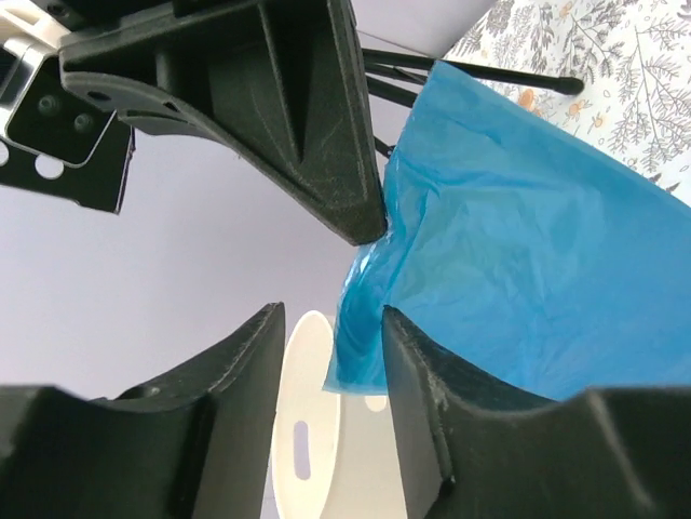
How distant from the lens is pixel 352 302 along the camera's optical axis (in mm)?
134

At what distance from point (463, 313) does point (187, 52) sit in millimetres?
129

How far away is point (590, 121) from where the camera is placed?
17.27 inches

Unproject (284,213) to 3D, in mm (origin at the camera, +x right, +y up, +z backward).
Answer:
(-82, 78, -664)

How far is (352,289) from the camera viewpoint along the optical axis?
13.5 cm

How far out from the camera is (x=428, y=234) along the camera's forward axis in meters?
0.14

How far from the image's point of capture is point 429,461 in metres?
0.07

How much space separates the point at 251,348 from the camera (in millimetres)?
100

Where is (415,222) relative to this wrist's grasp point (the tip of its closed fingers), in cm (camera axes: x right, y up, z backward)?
(2.7, 3.2, 0.9)

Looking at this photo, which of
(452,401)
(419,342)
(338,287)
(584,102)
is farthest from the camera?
(338,287)

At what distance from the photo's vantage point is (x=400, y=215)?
0.453 feet

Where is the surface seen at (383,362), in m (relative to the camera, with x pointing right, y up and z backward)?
(0.015, -0.033, -0.139)

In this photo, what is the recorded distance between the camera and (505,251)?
0.496 feet

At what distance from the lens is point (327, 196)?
0.14 m

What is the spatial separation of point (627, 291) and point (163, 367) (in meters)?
0.55

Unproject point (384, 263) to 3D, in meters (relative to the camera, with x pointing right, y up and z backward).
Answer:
(0.015, 0.000, -0.137)

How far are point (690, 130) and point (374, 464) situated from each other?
14.59 inches

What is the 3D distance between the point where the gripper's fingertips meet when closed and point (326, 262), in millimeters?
523

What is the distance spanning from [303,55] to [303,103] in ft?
0.05

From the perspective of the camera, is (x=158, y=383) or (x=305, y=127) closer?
(x=158, y=383)

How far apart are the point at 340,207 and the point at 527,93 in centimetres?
50.9

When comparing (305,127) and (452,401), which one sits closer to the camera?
(452,401)

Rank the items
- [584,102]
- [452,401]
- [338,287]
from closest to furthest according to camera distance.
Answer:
1. [452,401]
2. [584,102]
3. [338,287]

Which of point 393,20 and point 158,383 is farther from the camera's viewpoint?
point 393,20

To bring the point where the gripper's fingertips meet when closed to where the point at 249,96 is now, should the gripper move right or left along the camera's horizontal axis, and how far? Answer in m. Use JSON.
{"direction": "left", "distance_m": 0.028}

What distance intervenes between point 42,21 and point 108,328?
1.578 feet

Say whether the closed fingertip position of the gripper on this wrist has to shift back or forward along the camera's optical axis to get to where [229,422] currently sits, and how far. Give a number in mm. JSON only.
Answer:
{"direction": "back", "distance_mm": 75}
